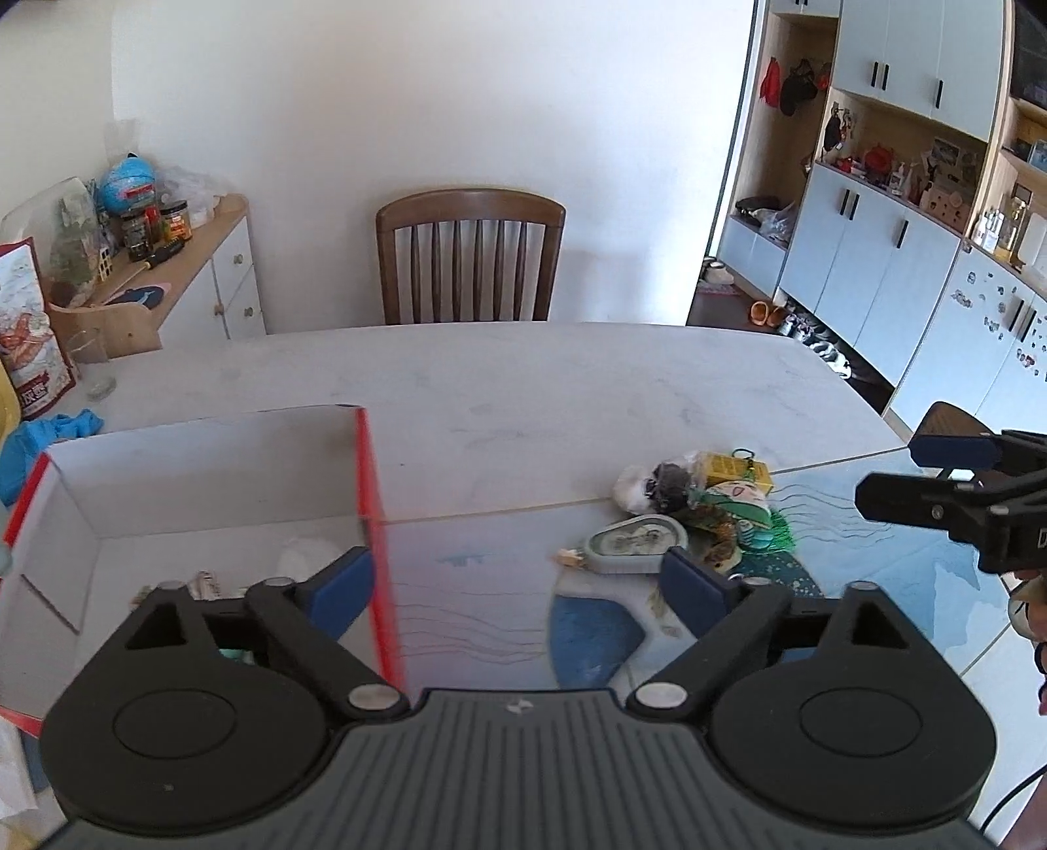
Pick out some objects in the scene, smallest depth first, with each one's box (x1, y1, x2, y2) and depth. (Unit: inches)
1. yellow box: [701, 453, 773, 495], 16.4 in
2. white cabinet: [159, 261, 228, 349], 27.7 in
3. crumpled plastic bag: [157, 166, 227, 229], 32.8 in
4. white cabinet: [225, 269, 267, 341], 39.0 in
5. brown wooden chair: [376, 188, 566, 324], 42.4 in
6. white cabinet: [815, 186, 904, 346], 72.9 in
7. white cabinet: [855, 207, 960, 386], 75.6 in
8. white cabinet: [779, 165, 858, 311], 80.8 in
9. white cabinet: [718, 216, 786, 297], 103.7 in

